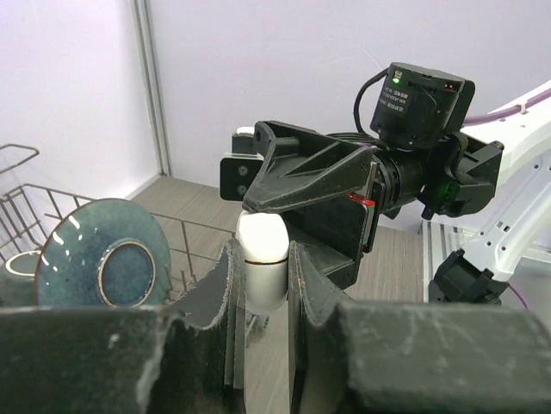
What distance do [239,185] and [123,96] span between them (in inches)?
25.35

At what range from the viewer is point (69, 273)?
15.39 inches

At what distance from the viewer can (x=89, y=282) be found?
40.6 centimetres

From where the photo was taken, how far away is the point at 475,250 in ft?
1.566

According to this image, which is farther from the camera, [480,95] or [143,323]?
[480,95]

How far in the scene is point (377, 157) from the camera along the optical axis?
0.854 ft

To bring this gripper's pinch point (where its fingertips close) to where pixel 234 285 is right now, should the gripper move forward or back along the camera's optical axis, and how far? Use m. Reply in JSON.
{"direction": "back", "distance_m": 0.054}

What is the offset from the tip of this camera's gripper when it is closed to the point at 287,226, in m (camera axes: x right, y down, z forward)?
(0.012, -0.005, 0.099)

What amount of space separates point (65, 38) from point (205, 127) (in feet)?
1.148

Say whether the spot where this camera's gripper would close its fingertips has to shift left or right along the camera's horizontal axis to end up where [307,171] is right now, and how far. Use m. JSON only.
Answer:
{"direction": "right", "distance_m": 0.021}

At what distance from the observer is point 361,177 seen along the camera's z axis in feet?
0.632

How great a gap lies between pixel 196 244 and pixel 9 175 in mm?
356

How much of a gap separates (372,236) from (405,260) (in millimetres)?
534

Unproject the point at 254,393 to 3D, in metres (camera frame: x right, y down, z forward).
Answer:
(-0.031, 0.256, 0.465)

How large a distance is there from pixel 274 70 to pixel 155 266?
0.499m

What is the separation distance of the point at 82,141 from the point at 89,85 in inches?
4.65

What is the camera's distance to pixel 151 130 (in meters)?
0.923

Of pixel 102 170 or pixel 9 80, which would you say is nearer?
pixel 9 80

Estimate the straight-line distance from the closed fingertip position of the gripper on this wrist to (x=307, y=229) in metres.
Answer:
0.094

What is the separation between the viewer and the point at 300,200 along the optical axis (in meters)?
0.167

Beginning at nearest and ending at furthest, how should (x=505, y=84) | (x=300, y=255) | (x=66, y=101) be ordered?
(x=300, y=255) < (x=505, y=84) < (x=66, y=101)

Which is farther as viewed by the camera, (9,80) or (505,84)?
(505,84)

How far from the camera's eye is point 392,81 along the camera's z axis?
0.828 feet

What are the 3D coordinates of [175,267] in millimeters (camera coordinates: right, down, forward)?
(-196, 114, 654)

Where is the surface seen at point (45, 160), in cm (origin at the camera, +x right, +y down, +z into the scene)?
(-44.9, -9.3, 64.9)

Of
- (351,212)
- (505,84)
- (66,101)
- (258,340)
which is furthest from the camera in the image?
(66,101)

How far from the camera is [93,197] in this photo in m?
0.783
